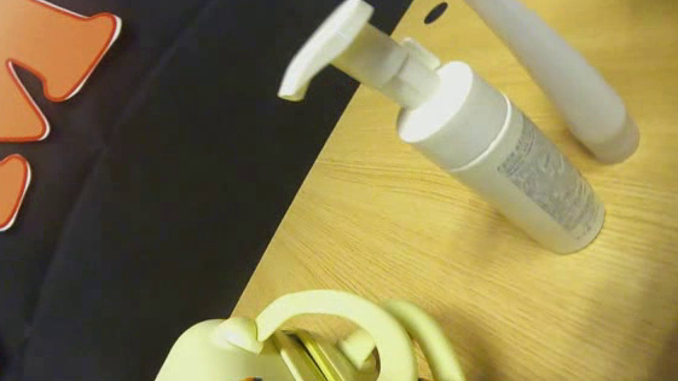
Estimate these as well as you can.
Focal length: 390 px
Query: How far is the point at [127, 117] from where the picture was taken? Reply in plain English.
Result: The camera sees the point at [127, 117] at a depth of 0.473 m.
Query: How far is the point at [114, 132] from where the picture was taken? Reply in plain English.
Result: The camera sees the point at [114, 132] at a depth of 0.466 m.
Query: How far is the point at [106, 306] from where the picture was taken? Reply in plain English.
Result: The camera sees the point at [106, 306] at a depth of 0.488 m.
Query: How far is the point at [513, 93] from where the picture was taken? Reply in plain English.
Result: The camera sees the point at [513, 93] at a depth of 0.328 m.
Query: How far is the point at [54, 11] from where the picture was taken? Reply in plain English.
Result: The camera sees the point at [54, 11] at a depth of 0.380 m.
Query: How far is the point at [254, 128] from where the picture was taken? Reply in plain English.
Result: The camera sees the point at [254, 128] at a depth of 0.572 m.
